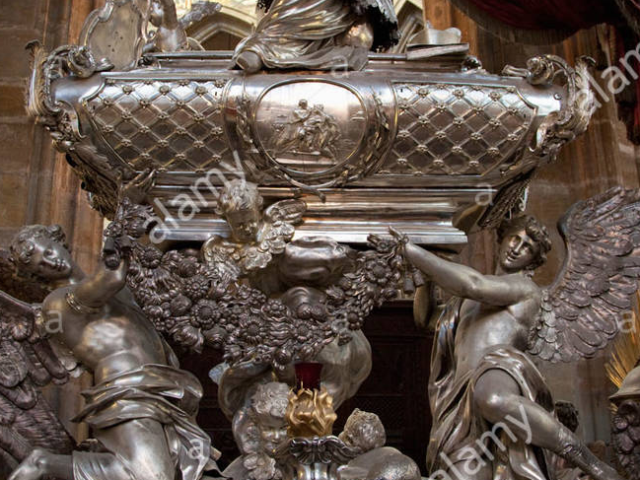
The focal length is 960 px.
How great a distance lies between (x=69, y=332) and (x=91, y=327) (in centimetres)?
6

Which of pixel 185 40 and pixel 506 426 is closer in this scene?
pixel 506 426

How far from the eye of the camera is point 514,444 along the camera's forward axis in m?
2.45

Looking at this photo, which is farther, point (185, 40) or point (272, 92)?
point (185, 40)

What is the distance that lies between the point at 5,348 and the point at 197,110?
84 cm

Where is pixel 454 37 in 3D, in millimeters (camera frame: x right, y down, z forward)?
(437, -658, 3137)

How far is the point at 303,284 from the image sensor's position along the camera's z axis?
2555 millimetres

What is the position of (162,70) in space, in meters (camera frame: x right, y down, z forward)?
(-0.45, -0.48, 2.73)

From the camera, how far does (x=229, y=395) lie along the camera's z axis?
2.60 meters

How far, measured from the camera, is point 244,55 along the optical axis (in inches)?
106

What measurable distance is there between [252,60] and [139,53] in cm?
65

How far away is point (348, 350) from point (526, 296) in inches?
20.8

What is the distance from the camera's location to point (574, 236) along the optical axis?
9.25ft

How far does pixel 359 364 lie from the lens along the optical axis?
2.66 meters

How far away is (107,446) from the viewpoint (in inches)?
96.5

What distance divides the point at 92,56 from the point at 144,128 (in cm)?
30

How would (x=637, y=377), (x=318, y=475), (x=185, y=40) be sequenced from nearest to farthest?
1. (x=318, y=475)
2. (x=637, y=377)
3. (x=185, y=40)

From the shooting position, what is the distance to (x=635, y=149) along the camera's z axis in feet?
17.8

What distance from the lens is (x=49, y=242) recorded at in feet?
8.95

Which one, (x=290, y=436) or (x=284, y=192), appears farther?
(x=284, y=192)

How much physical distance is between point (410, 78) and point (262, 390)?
970mm

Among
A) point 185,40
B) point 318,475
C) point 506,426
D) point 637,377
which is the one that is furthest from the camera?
point 185,40

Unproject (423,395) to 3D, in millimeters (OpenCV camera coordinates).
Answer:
(597, 898, 5554)
